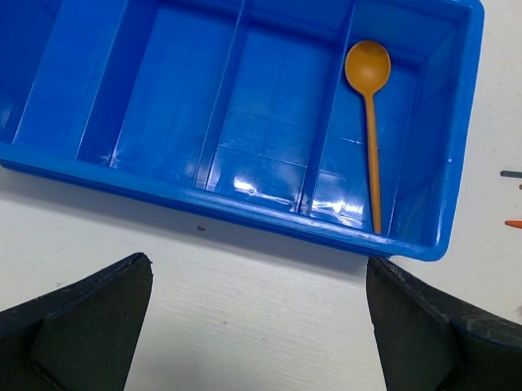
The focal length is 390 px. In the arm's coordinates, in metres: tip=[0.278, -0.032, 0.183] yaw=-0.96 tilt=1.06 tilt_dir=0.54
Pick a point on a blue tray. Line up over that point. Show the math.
Blue tray: at (191, 95)
Spot straight below the gripper: (239, 276)
Offset right in the picture ≈ -0.043 m
Offset up in the picture ≈ 0.152 m
Picture right, in the arm's axes = (cos(yaw), sin(yaw)) = (cos(-0.96), sin(-0.96)) = (0.574, -0.819)
Picture up, in the arm's axes = (-sin(yaw), cos(yaw)) = (0.819, 0.574)
Move = offset right × picture right + offset up × picture up = -0.043 × (0.574, -0.819) + 0.152 × (0.819, 0.574) = (0.100, 0.122) m
Goal = tip + move = (0.278, -0.032) + (0.100, 0.122) = (0.378, 0.090) m
Distance to move = √(0.100² + 0.122²) = 0.158 m
Lined up to begin with (within 0.02 m)? 0.158 ≥ 0.02, so no
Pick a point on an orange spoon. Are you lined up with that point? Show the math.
Orange spoon: at (369, 67)
Spot straight below the gripper: (239, 276)
Offset right in the picture ≈ 0.109 m
Offset up in the picture ≈ 0.180 m
Picture right, in the arm's axes = (cos(yaw), sin(yaw)) = (cos(-0.96), sin(-0.96)) = (0.574, -0.819)
Picture up, in the arm's axes = (-sin(yaw), cos(yaw)) = (0.819, 0.574)
Move = offset right × picture right + offset up × picture up = 0.109 × (0.574, -0.819) + 0.180 × (0.819, 0.574) = (0.210, 0.014) m
Goal = tip + move = (0.278, -0.032) + (0.210, 0.014) = (0.488, -0.018) m
Distance to move = √(0.210² + 0.014²) = 0.210 m
Lined up (within 0.02 m)? 0.210 ≥ 0.02, so no
